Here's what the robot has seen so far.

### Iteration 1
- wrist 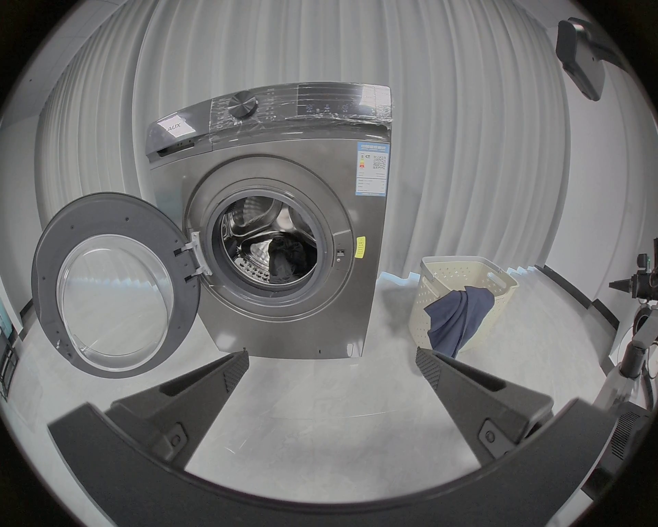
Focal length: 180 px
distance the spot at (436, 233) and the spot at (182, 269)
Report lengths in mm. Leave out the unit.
1210
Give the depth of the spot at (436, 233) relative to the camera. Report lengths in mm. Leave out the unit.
978
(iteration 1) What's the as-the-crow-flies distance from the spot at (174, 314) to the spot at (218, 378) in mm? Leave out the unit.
473
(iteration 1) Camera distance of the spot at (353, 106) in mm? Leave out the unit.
267

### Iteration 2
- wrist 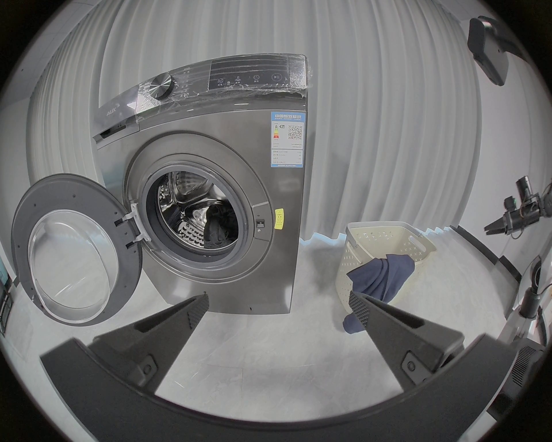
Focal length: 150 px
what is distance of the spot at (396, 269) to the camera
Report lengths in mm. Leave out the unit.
363
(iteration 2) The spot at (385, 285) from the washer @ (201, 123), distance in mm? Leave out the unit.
637
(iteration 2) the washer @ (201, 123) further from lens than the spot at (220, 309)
no

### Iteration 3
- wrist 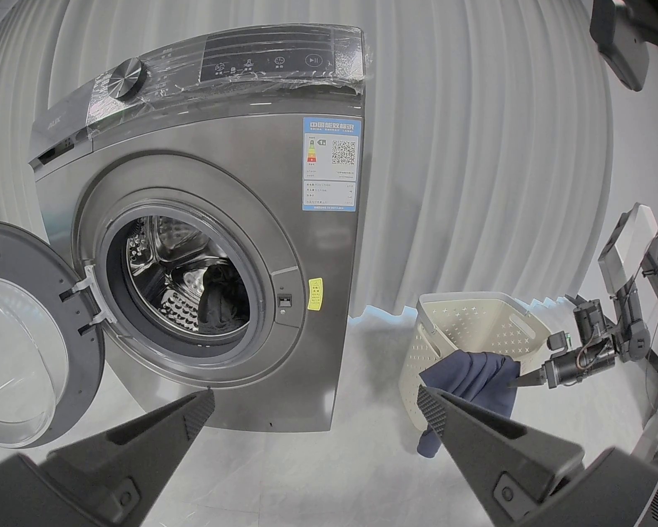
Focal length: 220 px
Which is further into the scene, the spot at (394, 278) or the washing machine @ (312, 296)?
spot at (394, 278)

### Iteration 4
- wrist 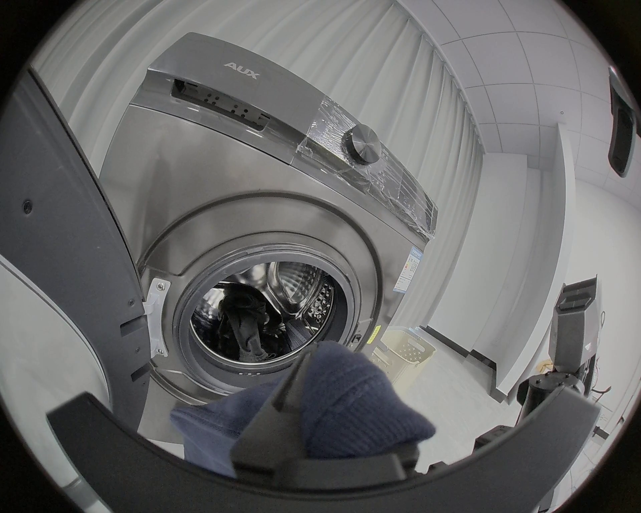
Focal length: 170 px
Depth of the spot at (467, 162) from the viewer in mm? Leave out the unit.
1415
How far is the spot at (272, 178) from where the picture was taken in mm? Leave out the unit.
189
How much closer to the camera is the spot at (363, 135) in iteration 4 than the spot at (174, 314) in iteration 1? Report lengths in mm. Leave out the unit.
164
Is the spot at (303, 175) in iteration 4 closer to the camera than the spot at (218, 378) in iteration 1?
no
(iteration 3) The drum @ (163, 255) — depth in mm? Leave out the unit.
563
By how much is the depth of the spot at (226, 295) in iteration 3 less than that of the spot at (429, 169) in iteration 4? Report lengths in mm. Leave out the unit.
616
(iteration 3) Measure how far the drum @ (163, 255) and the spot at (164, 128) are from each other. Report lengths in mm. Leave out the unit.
504
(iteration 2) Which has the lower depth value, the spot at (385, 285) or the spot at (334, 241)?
spot at (385, 285)
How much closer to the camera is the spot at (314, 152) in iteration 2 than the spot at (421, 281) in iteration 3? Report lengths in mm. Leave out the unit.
249
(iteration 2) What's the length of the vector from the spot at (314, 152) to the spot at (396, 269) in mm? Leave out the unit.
677
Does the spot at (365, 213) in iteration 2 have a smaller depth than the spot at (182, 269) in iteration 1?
no
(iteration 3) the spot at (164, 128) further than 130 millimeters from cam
yes
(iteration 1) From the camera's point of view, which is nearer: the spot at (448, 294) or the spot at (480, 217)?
spot at (448, 294)
